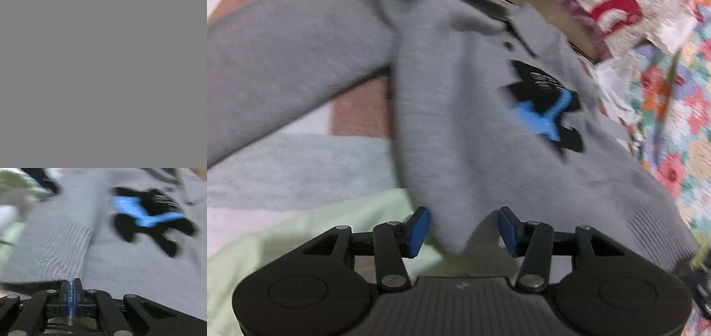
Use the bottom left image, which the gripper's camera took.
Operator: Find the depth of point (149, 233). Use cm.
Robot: 36.7 cm
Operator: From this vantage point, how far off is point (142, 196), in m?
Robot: 0.401 m
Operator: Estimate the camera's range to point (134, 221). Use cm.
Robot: 37.3 cm
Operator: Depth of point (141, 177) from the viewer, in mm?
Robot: 443 mm
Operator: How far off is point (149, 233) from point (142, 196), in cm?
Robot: 9.7 cm
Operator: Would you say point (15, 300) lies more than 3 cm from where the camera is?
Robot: Yes
